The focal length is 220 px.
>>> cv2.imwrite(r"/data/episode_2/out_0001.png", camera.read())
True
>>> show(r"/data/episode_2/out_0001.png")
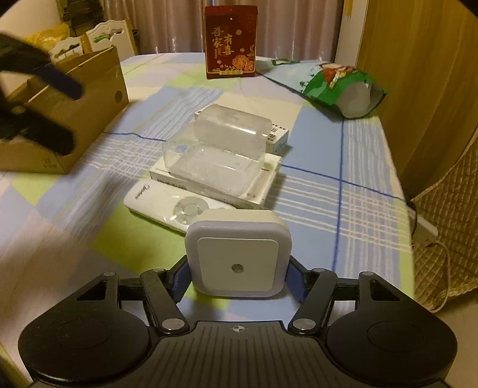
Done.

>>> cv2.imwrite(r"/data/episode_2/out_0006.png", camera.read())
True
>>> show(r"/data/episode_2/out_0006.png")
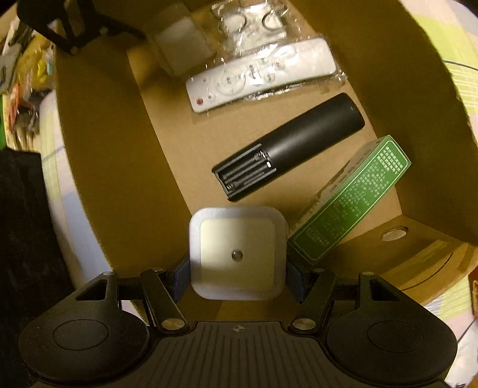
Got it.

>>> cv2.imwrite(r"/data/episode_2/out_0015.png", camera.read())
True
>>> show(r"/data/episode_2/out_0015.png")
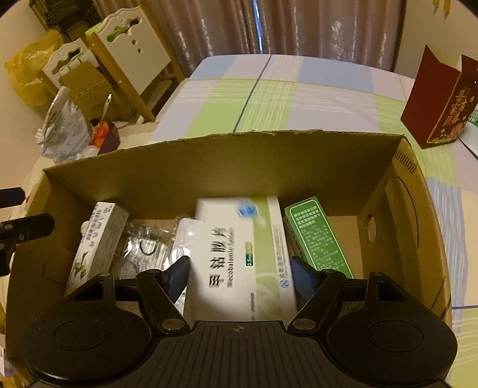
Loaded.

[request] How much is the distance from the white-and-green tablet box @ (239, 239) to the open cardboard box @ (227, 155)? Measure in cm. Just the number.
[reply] 5.9
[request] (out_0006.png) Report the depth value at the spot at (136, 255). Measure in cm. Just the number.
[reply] 12.9
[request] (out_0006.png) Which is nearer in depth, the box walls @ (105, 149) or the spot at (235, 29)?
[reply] box walls @ (105, 149)
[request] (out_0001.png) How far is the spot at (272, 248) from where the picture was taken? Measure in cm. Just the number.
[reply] 11.4
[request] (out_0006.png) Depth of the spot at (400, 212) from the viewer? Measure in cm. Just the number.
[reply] 18.4
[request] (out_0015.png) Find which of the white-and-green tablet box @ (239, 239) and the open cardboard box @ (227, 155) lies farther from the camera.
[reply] open cardboard box
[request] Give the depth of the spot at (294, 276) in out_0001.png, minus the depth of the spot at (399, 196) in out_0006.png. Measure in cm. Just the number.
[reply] -6.9
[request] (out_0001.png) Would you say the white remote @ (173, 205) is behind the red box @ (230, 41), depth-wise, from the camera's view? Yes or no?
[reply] No
